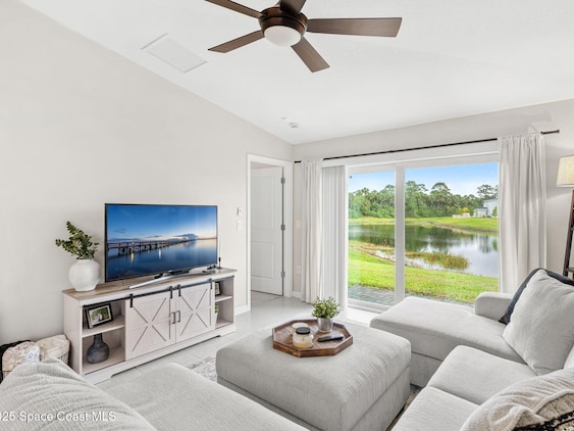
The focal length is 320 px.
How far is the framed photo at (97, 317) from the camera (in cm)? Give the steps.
Edge pixels: (85, 319), (112, 313)
True size: about 25.1 cm
Size in pixels = sqrt((112 - 85)^2 + (319 - 313)^2) = 28 px
Depth = focal length * true size / size in pixels = 320 * 25.1 / 28 = 286.9 cm
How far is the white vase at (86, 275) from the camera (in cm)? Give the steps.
Edge pixels: (84, 259), (84, 291)
True size: about 27.8 cm
Size in pixels = 291 - 259 = 32 px
Depth = focal length * true size / size in pixels = 320 * 27.8 / 32 = 278.0 cm
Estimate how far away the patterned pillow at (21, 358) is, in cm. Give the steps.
Edge pixels: (1, 362), (40, 348)
True size: about 31.0 cm
Size in pixels = sqrt((40 - 1)^2 + (362 - 348)^2) = 41 px
Depth = focal length * true size / size in pixels = 320 * 31.0 / 41 = 242.0 cm
